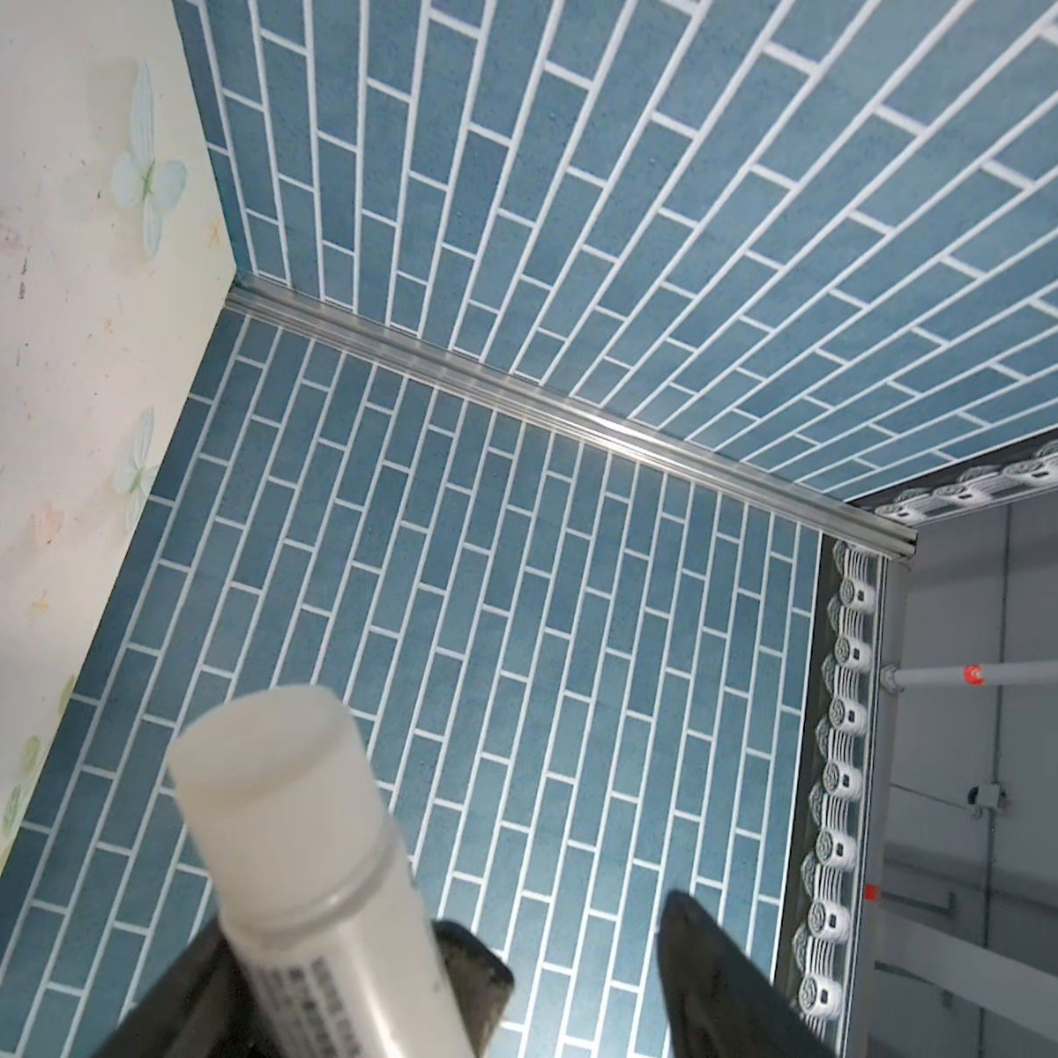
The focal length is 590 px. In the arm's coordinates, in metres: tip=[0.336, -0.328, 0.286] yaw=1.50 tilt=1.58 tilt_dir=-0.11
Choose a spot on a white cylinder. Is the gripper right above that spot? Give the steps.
White cylinder: pixel (316, 821)
Where the gripper would land: left of the picture
Gap right in the picture: about 0.028 m
Gap up in the picture: about 0.011 m
Picture right, in the arm's axes = (cos(yaw), sin(yaw)) = (cos(1.50), sin(1.50)) = (0.071, 0.997)
Picture up, in the arm's axes = (-sin(yaw), cos(yaw)) = (-0.997, 0.071)
Move = gap right * picture right + gap up * picture up = 0.028 * (0.071, 0.997) + 0.011 * (-0.997, 0.071) = (-0.009, 0.029) m
Goal = tip + move = (0.336, -0.328) + (-0.009, 0.029) = (0.327, -0.299) m
Distance to move = sqrt((-0.009)^2 + 0.029^2) = 0.030 m
Lined up (within 0.02 m)? 0.030 >= 0.02, so no
